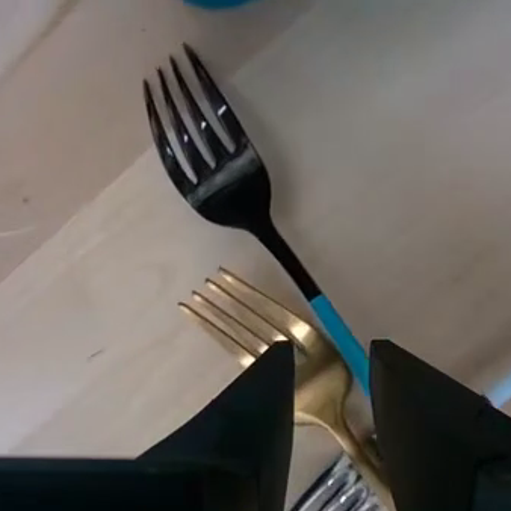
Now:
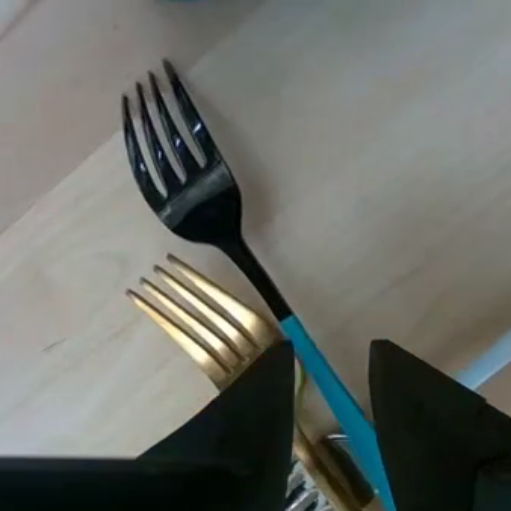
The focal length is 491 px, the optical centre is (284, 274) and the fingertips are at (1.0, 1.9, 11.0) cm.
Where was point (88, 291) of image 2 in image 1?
[133, 299]
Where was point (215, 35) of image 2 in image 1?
[254, 43]
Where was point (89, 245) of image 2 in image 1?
[133, 255]
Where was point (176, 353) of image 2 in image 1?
[224, 358]
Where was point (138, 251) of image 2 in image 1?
[183, 261]
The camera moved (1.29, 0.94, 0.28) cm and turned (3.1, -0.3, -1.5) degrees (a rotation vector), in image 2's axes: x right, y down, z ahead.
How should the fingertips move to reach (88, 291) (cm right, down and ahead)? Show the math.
Same point in image 1: (133, 299)
Lens distortion: small
Corrected for the turn = (133, 299) rotated by (-3.1, 0.3, 1.5) degrees = (134, 322)
Disparity in x = 134 - 88 = 46 px
Pixels from centre = 134 - 284 = -150 px
Depth = (focal length · move right - pixels from centre · move ahead) / disparity = (491 · 1.29 - (-150) · 0.28) / 46 = (633.39 - (-42)) / 46 = 675.39 / 46 = 14.7 cm
Right of the camera = (x - centre x) · depth / focal length = (88 - 284) · 14.7 / 491 = -5.9 cm
Down from the camera = (y - centre y) · depth / focal length = (291 - 274) · 14.7 / 491 = 0.5 cm
From the fingertips = (right, down, depth) - fingertips = (-5.9, 0.5, 14.7) - (1.0, 1.9, 11.0) = (-6.9, -1.4, 3.7) cm
Is that point where the fingertips would close? no
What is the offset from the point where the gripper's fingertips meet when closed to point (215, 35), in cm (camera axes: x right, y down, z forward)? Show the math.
Same point in image 1: (254, 43)
Lens distortion: small
Corrected for the turn = (254, 43) rotated by (-3.1, 0.3, 1.5) degrees = (263, 74)
Disparity in x = 263 - 215 = 48 px
Pixels from centre = 263 - 284 = -21 px
Depth = (focal length · move right - pixels from centre · move ahead) / disparity = (491 · 1.29 - (-21) · 0.28) / 48 = (633.39 - (-5.88)) / 48 = 639.27 / 48 = 13.3 cm
Right of the camera = (x - centre x) · depth / focal length = (215 - 284) · 13.3 / 491 = -1.9 cm
Down from the camera = (y - centre y) · depth / focal length = (35 - 274) · 13.3 / 491 = -6.5 cm
From the fingertips = (right, down, depth) - fingertips = (-1.9, -6.5, 13.3) - (1.0, 1.9, 11.0) = (-2.9, -8.4, 2.3) cm
Is that point where the fingertips would close? no
